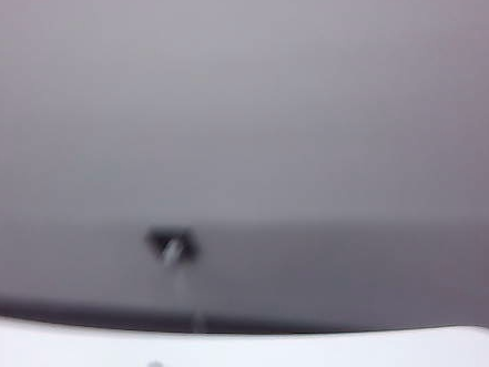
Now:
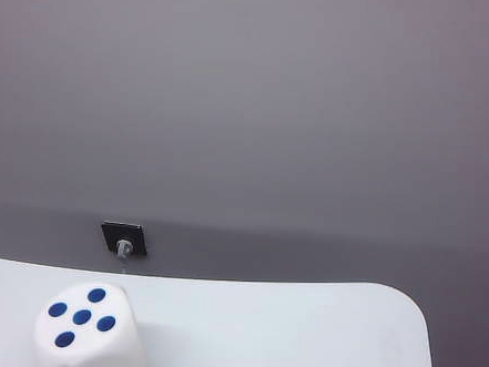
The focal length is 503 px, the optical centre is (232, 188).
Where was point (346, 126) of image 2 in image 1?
[401, 108]
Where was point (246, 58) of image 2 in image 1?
[268, 47]
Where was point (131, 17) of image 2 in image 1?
[128, 22]
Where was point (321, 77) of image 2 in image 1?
[361, 55]
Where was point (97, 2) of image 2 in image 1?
[87, 12]
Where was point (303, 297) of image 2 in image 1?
[369, 355]
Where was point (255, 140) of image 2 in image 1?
[294, 136]
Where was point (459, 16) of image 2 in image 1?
out of view
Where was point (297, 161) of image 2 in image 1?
[347, 153]
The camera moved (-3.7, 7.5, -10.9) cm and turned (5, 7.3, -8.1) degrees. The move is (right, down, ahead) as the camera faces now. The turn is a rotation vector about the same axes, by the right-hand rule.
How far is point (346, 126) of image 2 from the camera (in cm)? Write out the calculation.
Same point in image 1: (401, 108)
Lens distortion: small
With the camera's turn undone = (401, 108) rotated by (-5, -7.3, 8.1) degrees = (337, 173)
Disparity in y = 173 - 126 = 47 px
Pixels from centre = 173 - 188 = -15 px
Depth = (focal length * move down - pixels from centre * move ahead) / disparity = (503 * 7.5 - (-15) * (-10.9)) / 47 = (3772.5 - 163.5) / 47 = 3609 / 47 = 76.8 cm
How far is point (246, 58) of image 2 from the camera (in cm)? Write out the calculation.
Same point in image 1: (268, 47)
Lens distortion: small
With the camera's turn undone = (268, 47) rotated by (-5, -7.3, 8.1) degrees = (220, 95)
Disparity in y = 95 - 58 = 37 px
Pixels from centre = 95 - 188 = -93 px
Depth = (focal length * move down - pixels from centre * move ahead) / disparity = (503 * 7.5 - (-93) * (-10.9)) / 37 = (3772.5 - 1013.7) / 37 = 2758.8 / 37 = 74.6 cm
